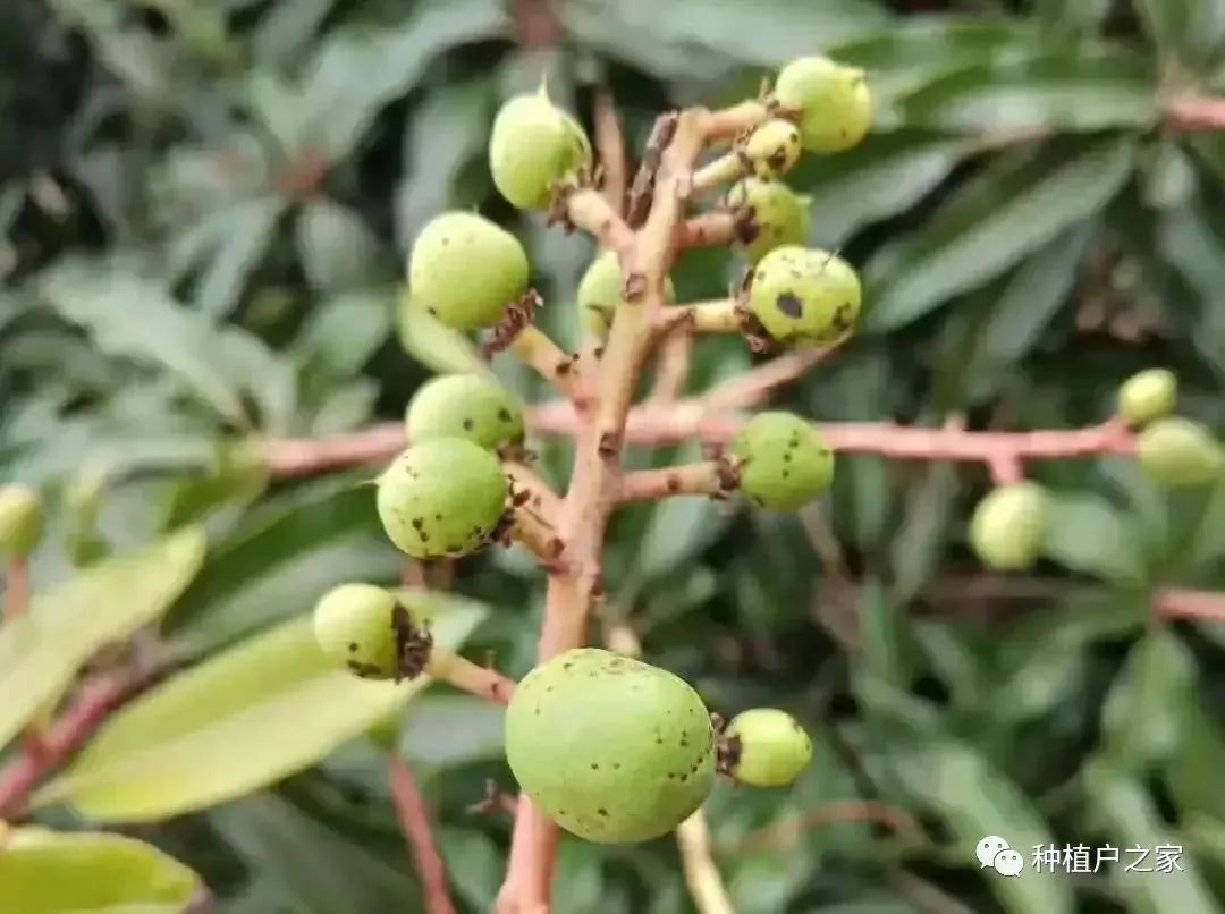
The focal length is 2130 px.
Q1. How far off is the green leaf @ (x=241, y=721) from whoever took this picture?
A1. Approximately 204 mm.

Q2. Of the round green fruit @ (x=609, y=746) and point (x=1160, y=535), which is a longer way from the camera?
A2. Point (x=1160, y=535).

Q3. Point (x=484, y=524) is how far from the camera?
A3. Approximately 138 mm.

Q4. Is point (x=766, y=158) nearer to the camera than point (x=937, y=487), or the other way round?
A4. Point (x=766, y=158).

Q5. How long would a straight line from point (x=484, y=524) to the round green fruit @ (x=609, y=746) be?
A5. Approximately 20 mm.

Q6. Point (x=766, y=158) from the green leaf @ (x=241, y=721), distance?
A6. Approximately 87 mm.

